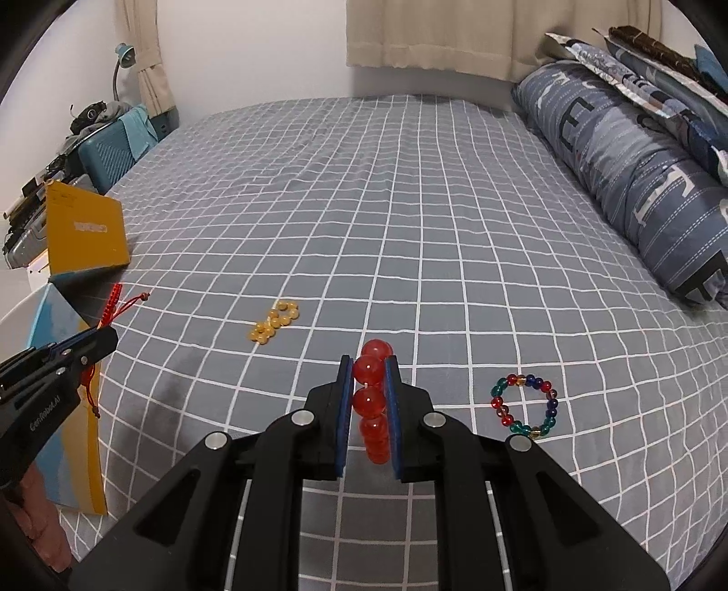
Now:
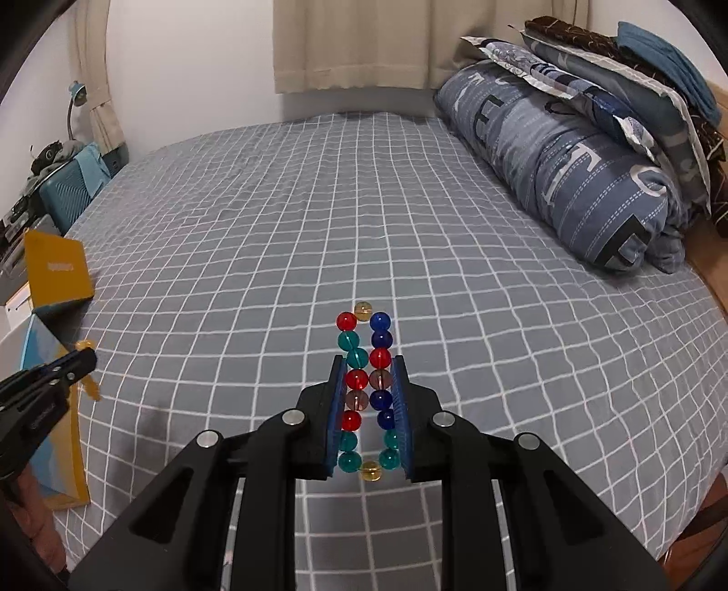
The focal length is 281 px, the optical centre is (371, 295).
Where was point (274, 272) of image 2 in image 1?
[364, 257]
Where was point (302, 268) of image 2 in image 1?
[398, 258]
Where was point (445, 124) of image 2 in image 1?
[522, 120]
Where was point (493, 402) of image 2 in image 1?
[600, 434]
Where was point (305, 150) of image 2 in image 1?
[380, 127]
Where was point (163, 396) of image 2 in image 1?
[214, 403]
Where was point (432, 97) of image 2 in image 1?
[510, 91]
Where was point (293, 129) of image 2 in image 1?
[365, 105]
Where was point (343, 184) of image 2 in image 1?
[428, 168]
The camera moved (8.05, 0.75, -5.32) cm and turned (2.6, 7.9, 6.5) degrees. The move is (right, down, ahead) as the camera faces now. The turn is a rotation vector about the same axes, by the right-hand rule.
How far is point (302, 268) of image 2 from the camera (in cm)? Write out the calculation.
In image 1: (398, 258)
Lens distortion: small
With the camera's turn undone = (398, 258) rotated by (-2.6, -7.9, -6.5) degrees = (356, 270)
Parallax in x = 356 - 302 = 54 px
Pixels from centre = 356 - 371 = -15 px
Depth = (focal length · move right - pixels from centre · move ahead) / parallax = (281 · 8.05 - (-15) · (-5.32)) / 54 = (2262.05 - 79.8) / 54 = 2182.25 / 54 = 40.4 cm
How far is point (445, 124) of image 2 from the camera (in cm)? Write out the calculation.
In image 1: (522, 120)
Lens distortion: too large to triangulate
Estimated depth ≈ 87.6 cm
